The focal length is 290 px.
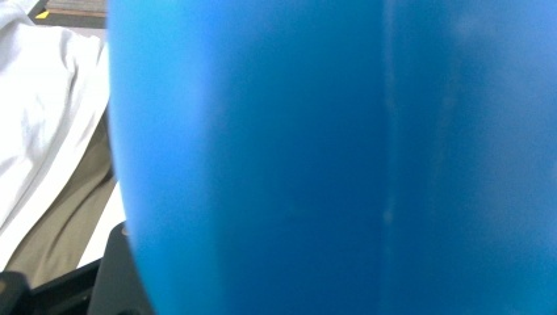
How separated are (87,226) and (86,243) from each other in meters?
0.019

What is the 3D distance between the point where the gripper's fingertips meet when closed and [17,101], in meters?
0.327

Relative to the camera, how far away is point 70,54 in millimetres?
350

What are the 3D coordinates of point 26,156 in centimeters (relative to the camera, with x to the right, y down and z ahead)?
(-25.0, 0.0, 28.2)

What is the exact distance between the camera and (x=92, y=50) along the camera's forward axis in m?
0.370

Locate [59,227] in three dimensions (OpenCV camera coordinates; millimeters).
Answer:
(-217, 71, 282)

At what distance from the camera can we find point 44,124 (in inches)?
11.80

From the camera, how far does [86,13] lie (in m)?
1.290

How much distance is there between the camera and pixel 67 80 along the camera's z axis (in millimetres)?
330

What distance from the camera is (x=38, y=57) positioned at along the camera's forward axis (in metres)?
0.319

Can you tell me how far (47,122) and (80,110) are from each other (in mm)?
41

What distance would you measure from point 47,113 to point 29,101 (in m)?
0.018

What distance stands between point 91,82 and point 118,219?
249 mm

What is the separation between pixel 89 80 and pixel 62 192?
142mm

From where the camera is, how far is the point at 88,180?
1.092ft

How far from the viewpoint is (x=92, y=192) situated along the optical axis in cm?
32.5

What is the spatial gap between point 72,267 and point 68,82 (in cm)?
20.9

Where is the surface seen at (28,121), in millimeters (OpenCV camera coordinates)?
(-253, -36, 287)

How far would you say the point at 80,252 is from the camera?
27.3 cm
